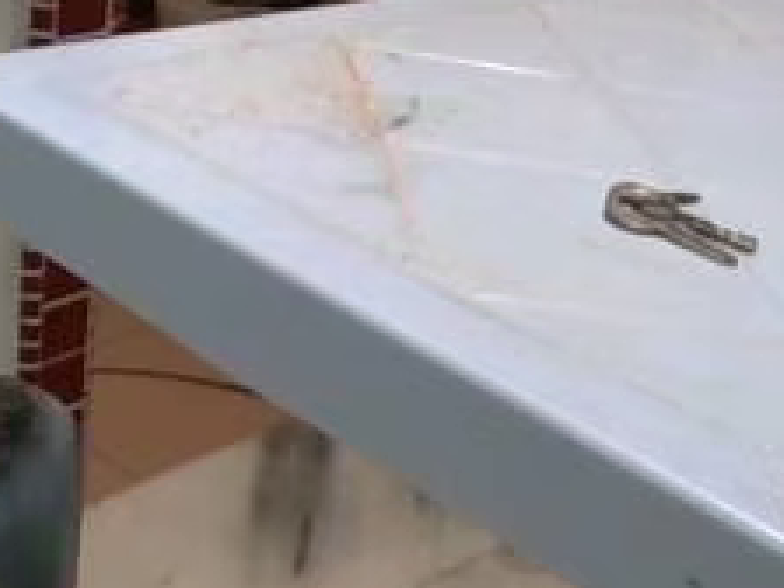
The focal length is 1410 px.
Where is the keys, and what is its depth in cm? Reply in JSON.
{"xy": [677, 218], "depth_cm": 46.1}
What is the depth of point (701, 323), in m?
0.400
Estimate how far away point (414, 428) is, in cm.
36.7
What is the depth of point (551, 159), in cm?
49.3
